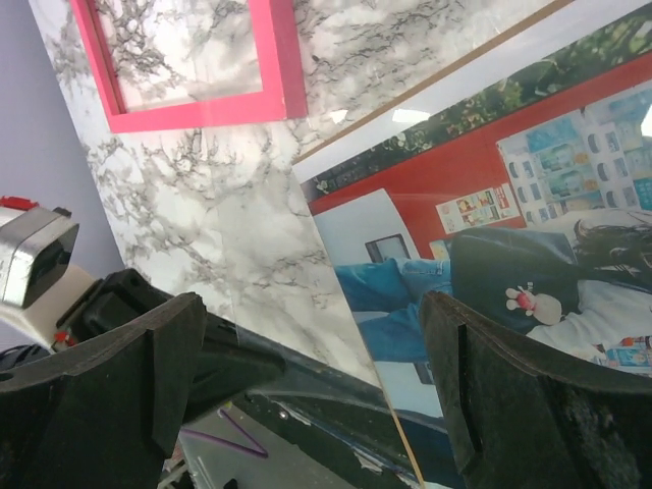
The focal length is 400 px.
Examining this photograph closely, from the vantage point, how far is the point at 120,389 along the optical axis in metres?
0.09

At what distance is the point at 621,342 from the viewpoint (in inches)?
7.16

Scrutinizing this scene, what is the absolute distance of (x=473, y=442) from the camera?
9.9 cm

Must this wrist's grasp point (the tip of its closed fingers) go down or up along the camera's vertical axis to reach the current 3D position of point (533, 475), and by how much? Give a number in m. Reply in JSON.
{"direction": "down", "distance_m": 0.022}

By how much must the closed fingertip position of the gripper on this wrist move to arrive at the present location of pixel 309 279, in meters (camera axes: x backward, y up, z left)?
(-0.196, -0.009, 0.011)

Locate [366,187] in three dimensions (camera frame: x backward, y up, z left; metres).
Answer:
(-0.257, 0.038, -0.024)

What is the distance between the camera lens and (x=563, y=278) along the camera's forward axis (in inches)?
7.51

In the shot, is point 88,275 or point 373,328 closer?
point 88,275

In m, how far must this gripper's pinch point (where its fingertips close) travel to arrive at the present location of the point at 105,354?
0.08

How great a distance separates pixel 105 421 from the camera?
0.271ft

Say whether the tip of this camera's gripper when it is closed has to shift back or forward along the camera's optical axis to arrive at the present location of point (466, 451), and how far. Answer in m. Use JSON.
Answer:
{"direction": "back", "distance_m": 0.044}

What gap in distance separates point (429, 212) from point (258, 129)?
163 mm

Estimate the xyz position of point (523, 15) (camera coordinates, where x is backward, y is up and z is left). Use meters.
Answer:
(-0.169, 0.099, -0.083)

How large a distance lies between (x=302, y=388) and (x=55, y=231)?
0.954 ft

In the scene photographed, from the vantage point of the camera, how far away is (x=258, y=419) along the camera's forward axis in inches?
20.97

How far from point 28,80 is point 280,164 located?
0.58 m

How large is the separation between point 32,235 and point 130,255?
50.6 cm

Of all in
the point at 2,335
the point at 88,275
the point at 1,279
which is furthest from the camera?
the point at 2,335

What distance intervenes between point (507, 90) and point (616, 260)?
0.292ft

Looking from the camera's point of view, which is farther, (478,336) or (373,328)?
(373,328)

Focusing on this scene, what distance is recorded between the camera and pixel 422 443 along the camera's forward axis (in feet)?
1.00

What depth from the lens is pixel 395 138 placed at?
0.23m

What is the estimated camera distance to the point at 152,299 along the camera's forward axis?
0.26m

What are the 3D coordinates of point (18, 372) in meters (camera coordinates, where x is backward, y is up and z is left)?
(-0.077, -0.024, 0.060)

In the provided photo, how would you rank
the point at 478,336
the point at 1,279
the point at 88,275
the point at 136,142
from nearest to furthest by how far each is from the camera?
the point at 478,336, the point at 1,279, the point at 88,275, the point at 136,142

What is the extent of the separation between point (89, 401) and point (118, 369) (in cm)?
1.1

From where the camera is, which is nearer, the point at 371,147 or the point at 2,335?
the point at 371,147
